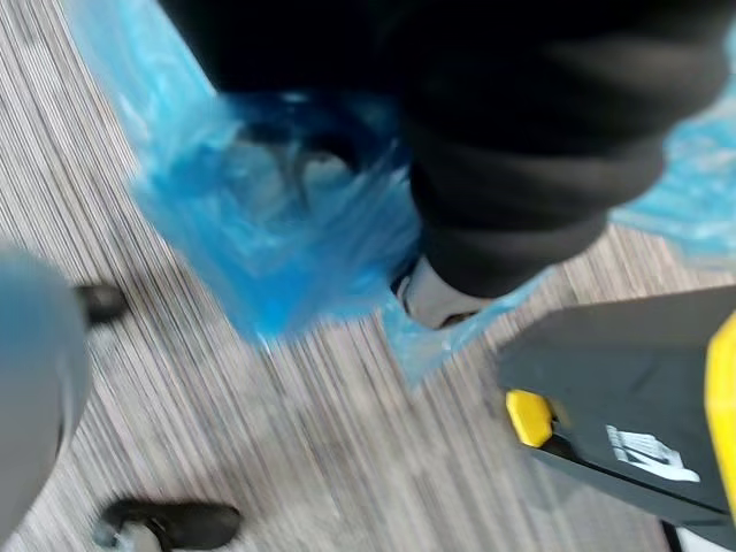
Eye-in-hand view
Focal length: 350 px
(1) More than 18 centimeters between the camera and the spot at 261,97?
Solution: No
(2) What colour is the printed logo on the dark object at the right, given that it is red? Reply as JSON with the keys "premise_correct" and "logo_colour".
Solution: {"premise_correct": false, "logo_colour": "white"}
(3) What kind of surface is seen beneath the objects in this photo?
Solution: It is a floor with a streaky, striped pattern that looks like carpet.
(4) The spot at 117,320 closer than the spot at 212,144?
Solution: No
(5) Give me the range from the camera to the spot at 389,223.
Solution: In camera coordinates, the spot at 389,223 has a depth of 9.7 centimeters.
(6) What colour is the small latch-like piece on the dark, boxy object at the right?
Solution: Yellow
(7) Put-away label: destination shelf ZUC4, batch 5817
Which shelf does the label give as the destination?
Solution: Shelf ZUC4
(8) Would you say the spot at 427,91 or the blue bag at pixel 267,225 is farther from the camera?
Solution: Between the spot at 427,91 and the blue bag at pixel 267,225, the greater distance from the camera belongs to the blue bag at pixel 267,225.
